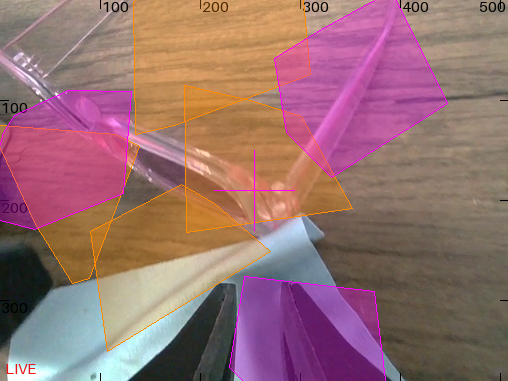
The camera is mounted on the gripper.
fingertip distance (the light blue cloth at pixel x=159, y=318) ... 37 mm
